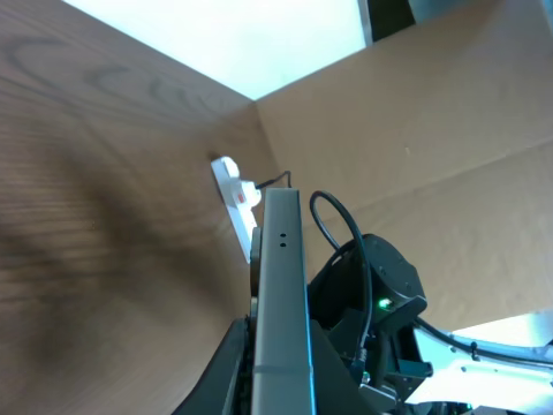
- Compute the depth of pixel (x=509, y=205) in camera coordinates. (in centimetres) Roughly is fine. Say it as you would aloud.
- Ninety-two centimetres.
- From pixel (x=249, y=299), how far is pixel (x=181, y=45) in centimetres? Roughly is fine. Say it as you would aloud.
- Forty-nine centimetres.
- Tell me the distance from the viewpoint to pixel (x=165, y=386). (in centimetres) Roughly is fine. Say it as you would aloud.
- Forty-two centimetres.
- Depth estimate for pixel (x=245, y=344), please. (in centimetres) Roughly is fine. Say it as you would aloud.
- Eight centimetres.
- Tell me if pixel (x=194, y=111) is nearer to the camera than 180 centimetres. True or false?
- True.
